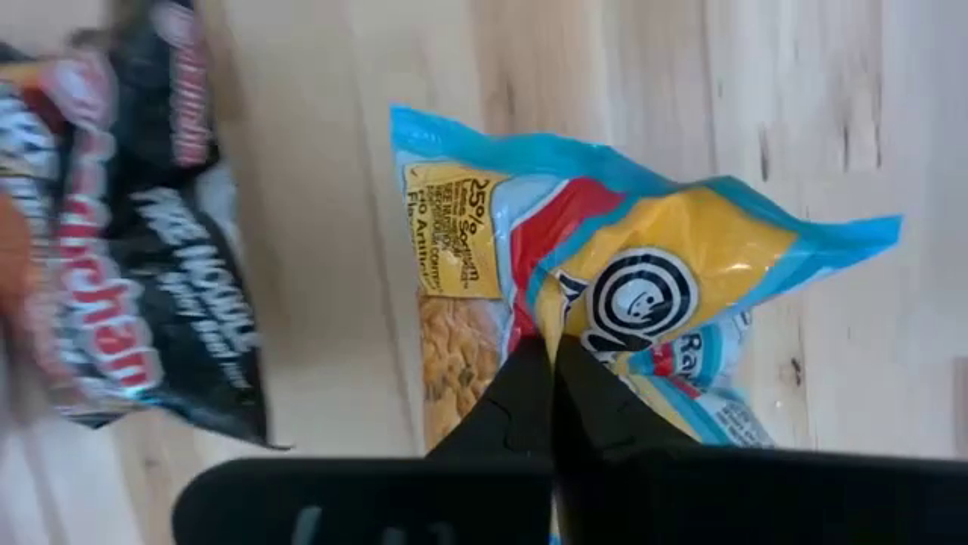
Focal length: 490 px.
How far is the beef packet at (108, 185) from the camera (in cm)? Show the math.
Physical span ≈ 9.7 cm
Edges: (85, 46), (146, 406)
Apparent span = √((146 − 85)² + (406 − 46)²) = 365 px
Depth = focal length × physical span / apparent span = 490 × 9.7 / 365 = 13.0 cm
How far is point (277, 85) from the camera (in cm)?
17.5
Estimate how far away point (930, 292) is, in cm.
16.5
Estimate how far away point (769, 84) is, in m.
0.160
